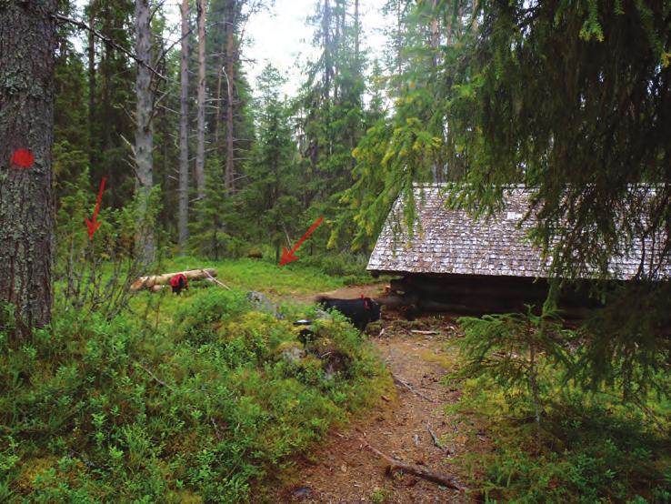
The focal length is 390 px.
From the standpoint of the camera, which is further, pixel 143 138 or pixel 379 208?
pixel 143 138

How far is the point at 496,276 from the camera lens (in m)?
9.99

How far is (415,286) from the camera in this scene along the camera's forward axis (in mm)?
11477

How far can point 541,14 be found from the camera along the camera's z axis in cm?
318

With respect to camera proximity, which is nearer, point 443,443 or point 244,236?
point 443,443

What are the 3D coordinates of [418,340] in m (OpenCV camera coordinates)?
(2.07, 2.20, 9.73)

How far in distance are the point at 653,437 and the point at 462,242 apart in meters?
7.40

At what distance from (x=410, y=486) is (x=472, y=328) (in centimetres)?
170

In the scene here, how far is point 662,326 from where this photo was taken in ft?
11.4

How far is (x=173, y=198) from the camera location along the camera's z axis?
24.9 m

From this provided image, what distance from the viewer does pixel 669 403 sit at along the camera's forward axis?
5086 millimetres

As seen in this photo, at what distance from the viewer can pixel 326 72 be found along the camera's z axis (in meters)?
20.1

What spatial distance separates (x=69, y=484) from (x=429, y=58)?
4.69 m

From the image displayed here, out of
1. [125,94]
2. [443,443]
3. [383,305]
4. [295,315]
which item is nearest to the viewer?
[443,443]

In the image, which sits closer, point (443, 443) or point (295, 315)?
point (443, 443)

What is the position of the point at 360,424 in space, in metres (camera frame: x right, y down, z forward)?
(0.32, 2.21, 5.02)

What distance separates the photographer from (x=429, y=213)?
12.2 m

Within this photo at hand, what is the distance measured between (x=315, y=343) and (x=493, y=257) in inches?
257

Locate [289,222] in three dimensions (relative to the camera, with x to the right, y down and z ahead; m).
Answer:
(-2.26, -1.45, 19.28)

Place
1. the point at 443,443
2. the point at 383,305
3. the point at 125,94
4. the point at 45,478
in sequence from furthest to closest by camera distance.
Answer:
the point at 125,94 → the point at 383,305 → the point at 443,443 → the point at 45,478

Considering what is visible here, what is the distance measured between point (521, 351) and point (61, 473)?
4.10 m

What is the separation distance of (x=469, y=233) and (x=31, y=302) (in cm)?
1008

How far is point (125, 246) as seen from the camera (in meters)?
6.06
